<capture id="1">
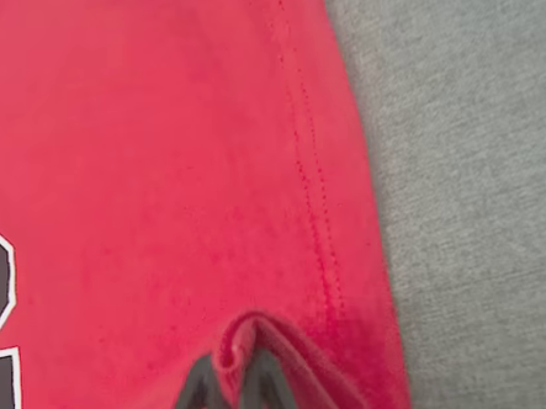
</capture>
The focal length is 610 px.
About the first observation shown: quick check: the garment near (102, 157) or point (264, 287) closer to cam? point (264, 287)
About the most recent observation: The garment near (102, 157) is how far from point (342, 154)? 8.6 cm
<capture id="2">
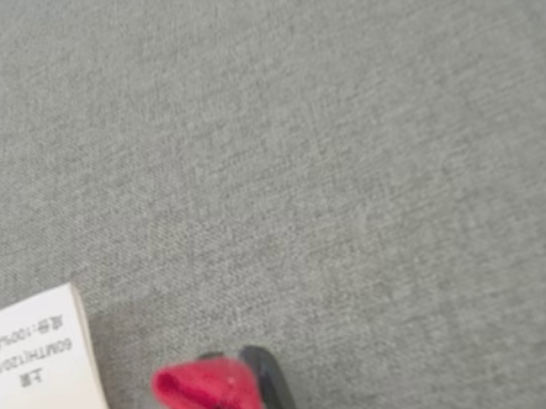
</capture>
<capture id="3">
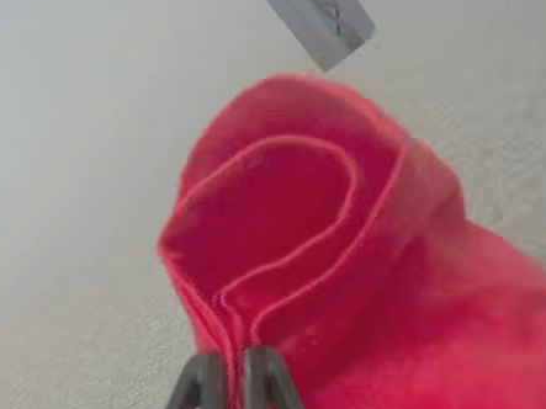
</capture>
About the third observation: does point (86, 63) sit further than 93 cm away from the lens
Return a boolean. false
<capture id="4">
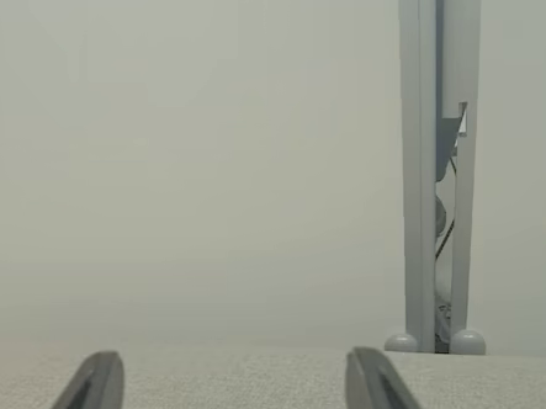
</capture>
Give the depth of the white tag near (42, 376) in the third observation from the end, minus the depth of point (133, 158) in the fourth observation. -64.8 cm
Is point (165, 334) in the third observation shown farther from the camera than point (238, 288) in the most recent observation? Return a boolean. false
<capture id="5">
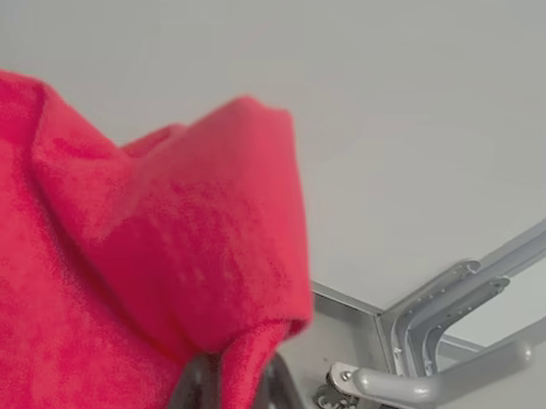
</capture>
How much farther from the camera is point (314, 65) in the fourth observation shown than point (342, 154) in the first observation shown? 52.5 cm
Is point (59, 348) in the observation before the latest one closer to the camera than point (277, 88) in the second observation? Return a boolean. false
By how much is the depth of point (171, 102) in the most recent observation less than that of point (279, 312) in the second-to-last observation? 12.8 cm
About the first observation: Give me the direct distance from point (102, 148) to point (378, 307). 10.9 cm
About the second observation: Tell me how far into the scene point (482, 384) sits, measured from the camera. 9.1 cm
